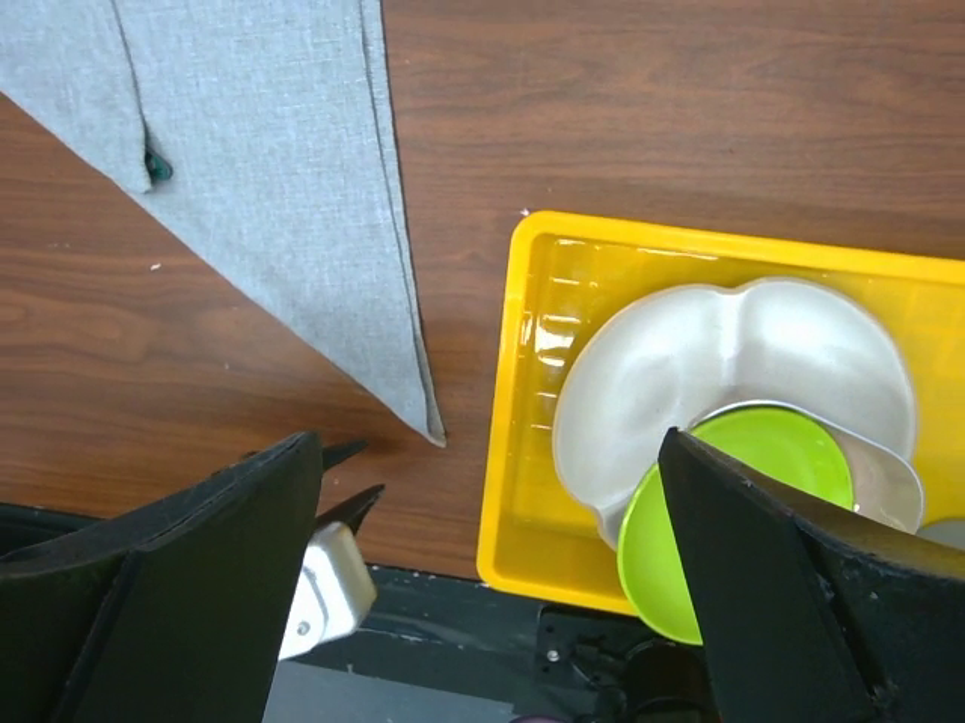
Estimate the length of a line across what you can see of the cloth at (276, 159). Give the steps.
Physical span ≈ 19.7 cm
Edge pixels: (198, 253), (382, 33)
Span in the image = √((382 - 198)² + (253 - 33)²) = 287 px
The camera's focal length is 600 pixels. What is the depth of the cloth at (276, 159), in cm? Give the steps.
Distance = focal length · physical span / span in the image = 600 · 19.7 / 287 = 41.2 cm
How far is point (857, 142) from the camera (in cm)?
34.0
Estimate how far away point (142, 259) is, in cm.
43.6
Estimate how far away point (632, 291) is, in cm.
38.4
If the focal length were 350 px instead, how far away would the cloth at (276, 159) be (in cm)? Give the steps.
Distance = focal length · physical span / span in the image = 350 · 19.7 / 287 = 24.0 cm
